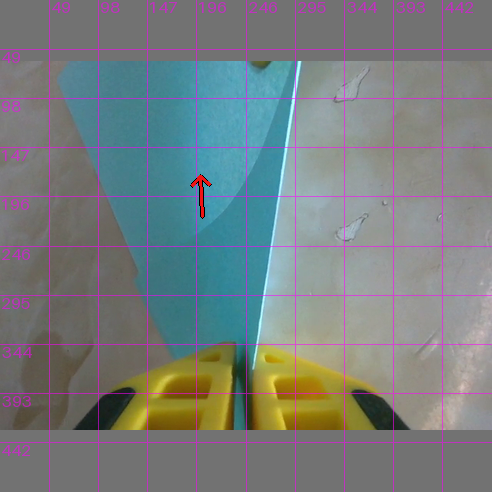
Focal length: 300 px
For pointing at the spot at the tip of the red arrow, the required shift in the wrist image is up.
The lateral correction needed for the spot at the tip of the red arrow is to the left.
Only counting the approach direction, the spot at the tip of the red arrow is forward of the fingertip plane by 4.6 cm.
